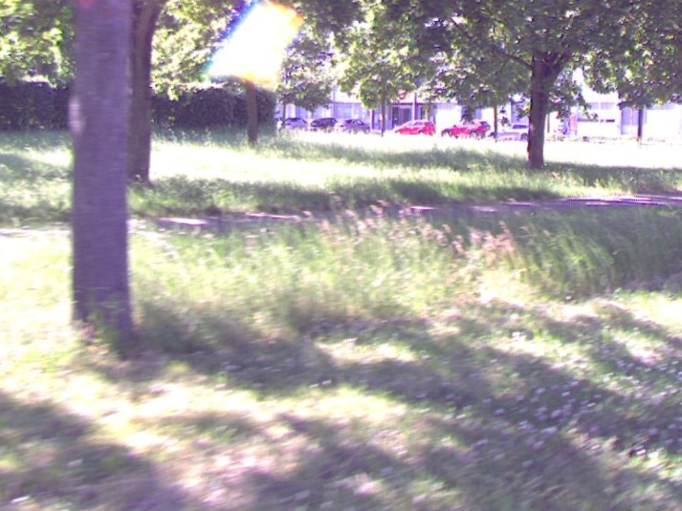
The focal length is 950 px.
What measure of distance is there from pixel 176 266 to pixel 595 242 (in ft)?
11.7

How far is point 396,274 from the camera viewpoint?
6985mm

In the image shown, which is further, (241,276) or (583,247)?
(583,247)

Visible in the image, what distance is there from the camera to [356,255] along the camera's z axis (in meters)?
7.72

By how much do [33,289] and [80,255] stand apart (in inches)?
40.0

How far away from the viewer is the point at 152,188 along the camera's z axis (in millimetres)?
15789

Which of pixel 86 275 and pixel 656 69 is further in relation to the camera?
pixel 656 69

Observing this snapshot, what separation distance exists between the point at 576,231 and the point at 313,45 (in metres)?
21.6

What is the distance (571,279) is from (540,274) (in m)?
0.29

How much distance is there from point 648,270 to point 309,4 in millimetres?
7393

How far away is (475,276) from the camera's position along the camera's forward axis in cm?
760

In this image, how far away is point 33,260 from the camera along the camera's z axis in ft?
22.4

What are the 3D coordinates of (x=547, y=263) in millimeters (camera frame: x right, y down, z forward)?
(1608, 54, 7345)

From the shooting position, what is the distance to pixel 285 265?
686cm

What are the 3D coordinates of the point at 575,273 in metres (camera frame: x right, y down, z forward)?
(1.89, 0.14, 7.61)

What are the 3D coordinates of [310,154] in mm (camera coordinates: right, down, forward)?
(-812, -2680, 25884)

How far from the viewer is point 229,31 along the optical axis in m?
26.1

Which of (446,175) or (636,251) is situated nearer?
(636,251)

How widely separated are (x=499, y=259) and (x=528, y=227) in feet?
1.48

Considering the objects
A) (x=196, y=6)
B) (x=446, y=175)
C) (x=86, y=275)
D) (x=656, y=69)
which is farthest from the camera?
(x=656, y=69)

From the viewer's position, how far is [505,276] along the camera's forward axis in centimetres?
704

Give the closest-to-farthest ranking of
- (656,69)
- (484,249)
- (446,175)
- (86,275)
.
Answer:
(86,275)
(484,249)
(446,175)
(656,69)

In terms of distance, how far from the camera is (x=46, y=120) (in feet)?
110
